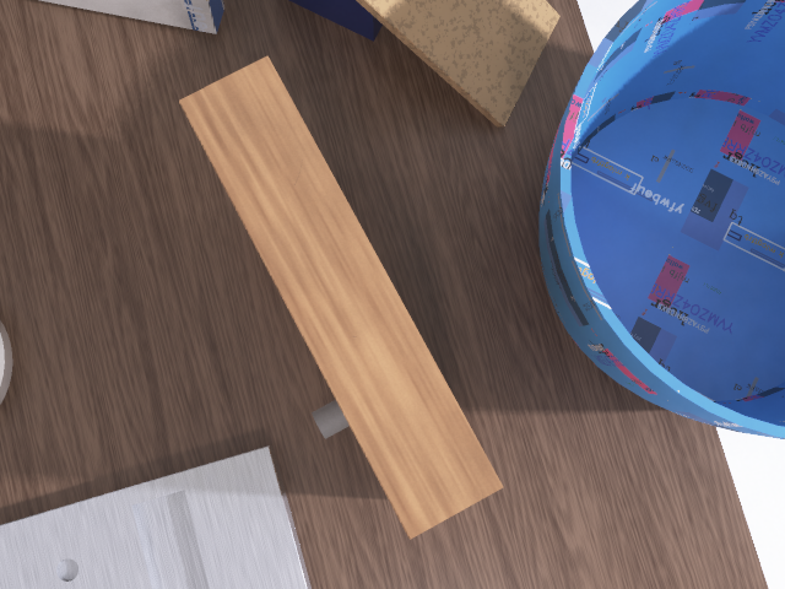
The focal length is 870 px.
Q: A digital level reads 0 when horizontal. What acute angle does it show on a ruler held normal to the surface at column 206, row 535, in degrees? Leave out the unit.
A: 90
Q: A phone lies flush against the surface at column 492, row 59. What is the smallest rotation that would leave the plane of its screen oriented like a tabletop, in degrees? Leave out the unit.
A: 40
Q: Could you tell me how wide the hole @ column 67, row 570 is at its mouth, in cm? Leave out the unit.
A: 1.2
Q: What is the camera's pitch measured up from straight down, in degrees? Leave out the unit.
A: 8
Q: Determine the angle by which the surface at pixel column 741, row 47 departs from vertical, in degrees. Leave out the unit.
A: 8
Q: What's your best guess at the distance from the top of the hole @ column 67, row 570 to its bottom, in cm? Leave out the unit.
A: 0.4
